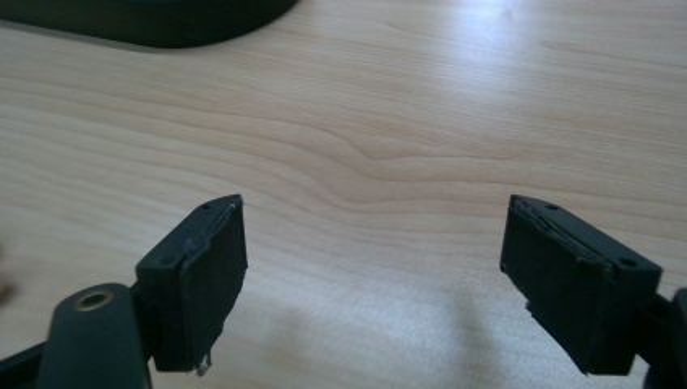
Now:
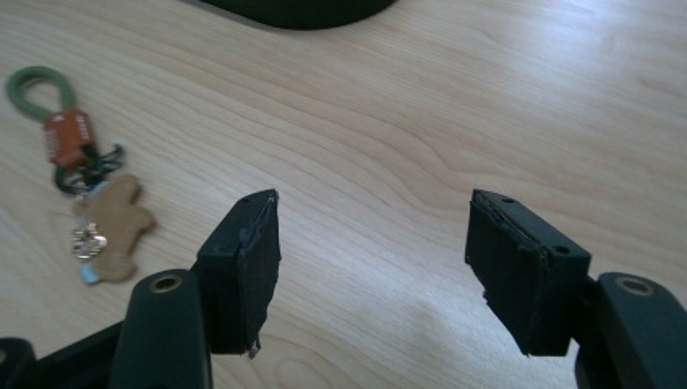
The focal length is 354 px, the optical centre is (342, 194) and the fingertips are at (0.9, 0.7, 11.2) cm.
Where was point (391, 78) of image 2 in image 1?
[295, 78]
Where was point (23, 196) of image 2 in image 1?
out of view
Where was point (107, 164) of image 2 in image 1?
out of view
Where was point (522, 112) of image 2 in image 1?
[440, 90]
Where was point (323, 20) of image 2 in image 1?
[216, 34]
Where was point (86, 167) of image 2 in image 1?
out of view
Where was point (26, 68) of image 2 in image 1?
out of view
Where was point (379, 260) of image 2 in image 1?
[303, 275]
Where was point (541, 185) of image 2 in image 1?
[472, 158]
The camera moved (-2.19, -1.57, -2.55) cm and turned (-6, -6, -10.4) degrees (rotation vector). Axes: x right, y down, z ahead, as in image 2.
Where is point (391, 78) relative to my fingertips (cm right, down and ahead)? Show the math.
In image 1: (295, 78)
Lens distortion: small
Without the rotation = (295, 78) rotated by (6, 6, 10.4) degrees = (357, 33)
Shift in y = 33 - 78 = -45 px
Pixels from centre = 33 - 194 = -161 px
Depth = (focal length × move down - pixels from centre × move ahead) / shift = (354 × (-1.57) - (-161) × (-2.55)) / (-45) = (-555.78 - 410.55) / (-45) = -966.33 / (-45) = 21.5 cm
Right of the camera = (x - centre x) × depth / focal length = (391 - 342) × 21.5 / 354 = 3.0 cm
Down from the camera = (y - centre y) × depth / focal length = (78 - 194) × 21.5 / 354 = -7.0 cm
From the fingertips = (right, down, depth) - fingertips = (3.0, -7.0, 21.5) - (0.9, 0.7, 11.2) = (2.1, -7.7, 10.3) cm
Between the fingers? no
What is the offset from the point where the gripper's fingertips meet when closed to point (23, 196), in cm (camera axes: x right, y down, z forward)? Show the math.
In image 1: out of view, so can't triangulate
Estimated depth ≈ 19.4 cm
Right of the camera ≈ -17.7 cm
Down from the camera ≈ 0.2 cm
From the fingertips = (right, down, depth) - fingertips = (-17.7, 0.2, 19.4) - (0.9, 0.7, 11.2) = (-18.6, -0.5, 8.2) cm
Between the fingers? no
